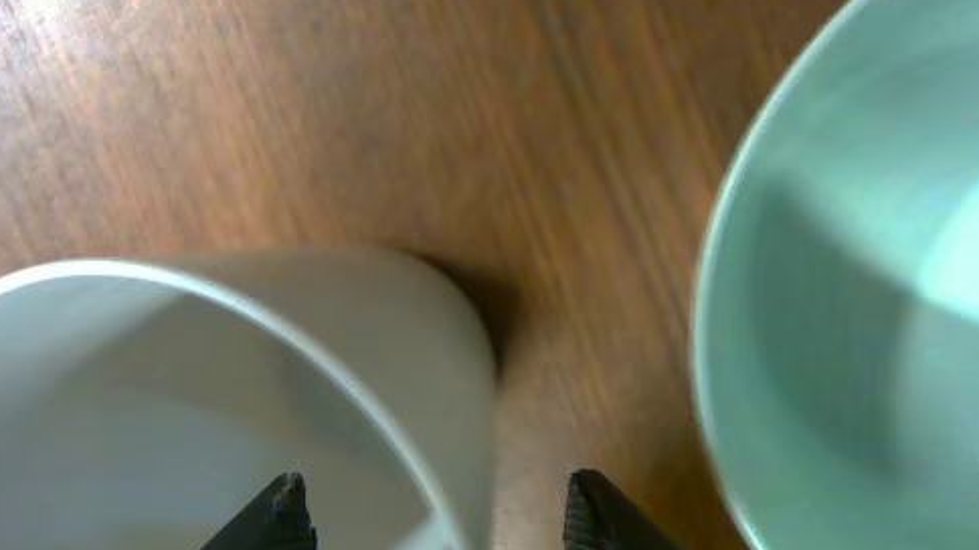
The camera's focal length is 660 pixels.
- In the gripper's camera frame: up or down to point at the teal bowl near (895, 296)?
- Up
